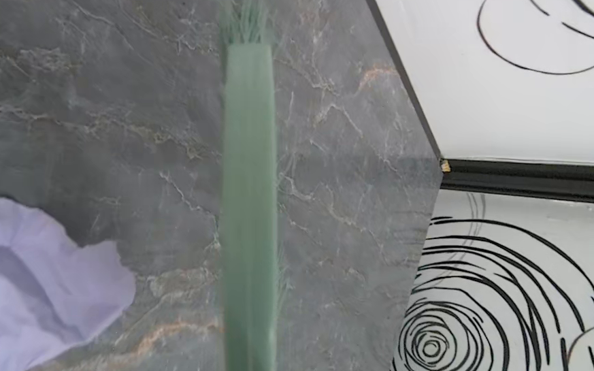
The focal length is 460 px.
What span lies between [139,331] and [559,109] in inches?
18.08

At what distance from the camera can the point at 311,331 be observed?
1.195 ft

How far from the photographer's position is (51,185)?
7.22 inches

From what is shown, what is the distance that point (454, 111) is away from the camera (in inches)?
21.56

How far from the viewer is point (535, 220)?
581mm

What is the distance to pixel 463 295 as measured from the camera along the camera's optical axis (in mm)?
574

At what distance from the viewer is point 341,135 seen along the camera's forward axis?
0.378 metres

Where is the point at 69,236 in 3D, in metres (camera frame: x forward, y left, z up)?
(0.191, 0.101, -0.021)

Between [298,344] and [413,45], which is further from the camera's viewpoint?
[413,45]

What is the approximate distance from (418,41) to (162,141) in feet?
1.068

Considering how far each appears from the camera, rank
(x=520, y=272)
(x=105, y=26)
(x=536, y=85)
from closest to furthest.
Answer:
(x=105, y=26) < (x=536, y=85) < (x=520, y=272)

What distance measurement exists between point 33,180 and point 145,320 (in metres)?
0.090

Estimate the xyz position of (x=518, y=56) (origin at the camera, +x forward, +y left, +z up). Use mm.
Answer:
(458, -202, 110)

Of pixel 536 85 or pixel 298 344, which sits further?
pixel 536 85

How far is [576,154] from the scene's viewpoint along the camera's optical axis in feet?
1.795

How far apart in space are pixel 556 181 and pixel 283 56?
1.351ft

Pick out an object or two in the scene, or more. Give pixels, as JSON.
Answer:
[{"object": "thin teal brush", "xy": [250, 229]}]

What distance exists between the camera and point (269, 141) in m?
0.080
